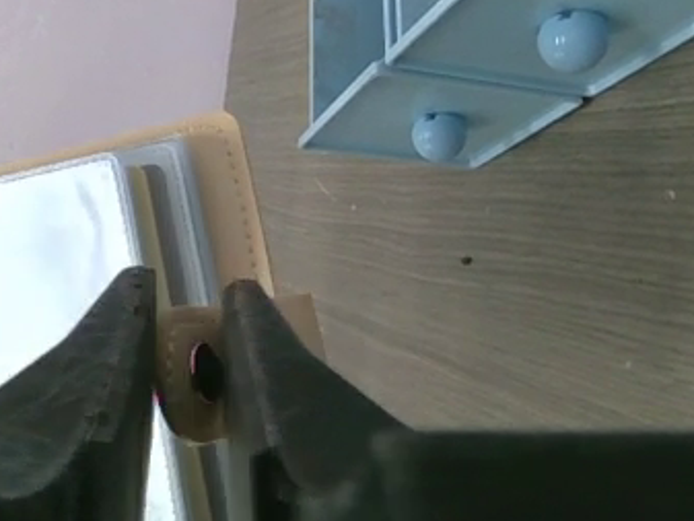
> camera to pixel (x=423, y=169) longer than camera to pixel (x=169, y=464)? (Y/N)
Y
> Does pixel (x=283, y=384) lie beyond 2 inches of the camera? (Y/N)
Y
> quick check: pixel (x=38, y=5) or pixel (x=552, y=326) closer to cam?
pixel (x=552, y=326)
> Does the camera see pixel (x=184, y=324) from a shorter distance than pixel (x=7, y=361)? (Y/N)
Y
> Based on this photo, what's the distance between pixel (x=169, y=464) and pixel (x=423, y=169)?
about 11 inches
